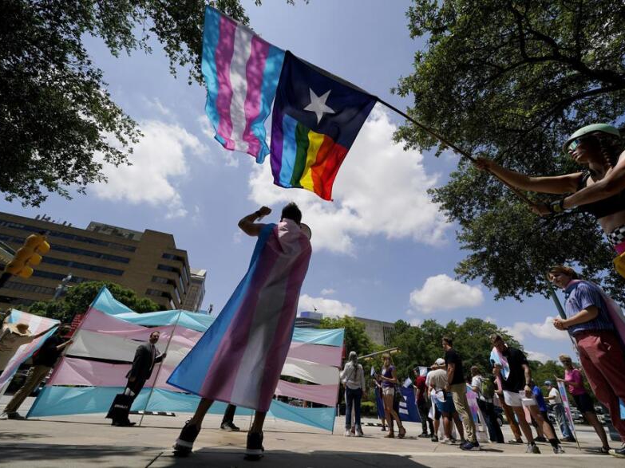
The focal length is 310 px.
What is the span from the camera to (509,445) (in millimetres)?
6849

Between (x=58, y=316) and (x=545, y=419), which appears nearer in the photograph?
(x=545, y=419)

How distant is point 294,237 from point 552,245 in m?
13.0

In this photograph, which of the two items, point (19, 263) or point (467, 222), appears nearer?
point (19, 263)

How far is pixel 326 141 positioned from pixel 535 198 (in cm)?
945

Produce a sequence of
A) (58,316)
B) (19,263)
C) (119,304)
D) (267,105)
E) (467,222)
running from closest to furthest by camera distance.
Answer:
(267,105)
(19,263)
(119,304)
(467,222)
(58,316)

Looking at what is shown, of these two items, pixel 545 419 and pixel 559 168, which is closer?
pixel 545 419

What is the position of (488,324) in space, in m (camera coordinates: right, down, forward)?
(31.60, 16.25, 53.46)

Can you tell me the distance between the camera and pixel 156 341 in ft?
22.3

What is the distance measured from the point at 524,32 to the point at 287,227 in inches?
406

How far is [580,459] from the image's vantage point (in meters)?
3.21

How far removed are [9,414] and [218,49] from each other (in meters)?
7.76

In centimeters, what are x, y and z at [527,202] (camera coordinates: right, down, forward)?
(203, -29, 281)

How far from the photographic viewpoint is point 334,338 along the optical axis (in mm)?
9112

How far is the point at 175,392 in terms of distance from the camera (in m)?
7.49

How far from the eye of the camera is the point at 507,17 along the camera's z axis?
8.02 m

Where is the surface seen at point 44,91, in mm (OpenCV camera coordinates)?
(-7858, -4203, 9434)

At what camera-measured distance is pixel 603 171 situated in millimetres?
2332

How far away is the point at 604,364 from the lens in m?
2.67

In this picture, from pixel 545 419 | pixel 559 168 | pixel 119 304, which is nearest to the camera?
pixel 545 419

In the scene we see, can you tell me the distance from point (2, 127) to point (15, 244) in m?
76.5

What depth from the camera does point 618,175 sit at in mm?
1916

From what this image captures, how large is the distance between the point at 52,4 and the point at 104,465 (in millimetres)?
11355
